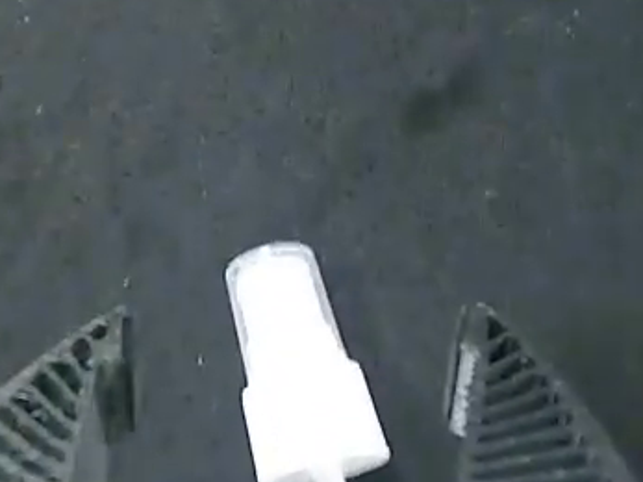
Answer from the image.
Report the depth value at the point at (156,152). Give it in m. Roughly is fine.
0.19 metres
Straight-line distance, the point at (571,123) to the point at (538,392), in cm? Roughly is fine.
9 centimetres
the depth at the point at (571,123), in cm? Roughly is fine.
19 centimetres
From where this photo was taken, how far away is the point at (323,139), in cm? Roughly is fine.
19 centimetres
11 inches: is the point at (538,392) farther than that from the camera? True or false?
False
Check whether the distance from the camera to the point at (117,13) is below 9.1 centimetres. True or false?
False
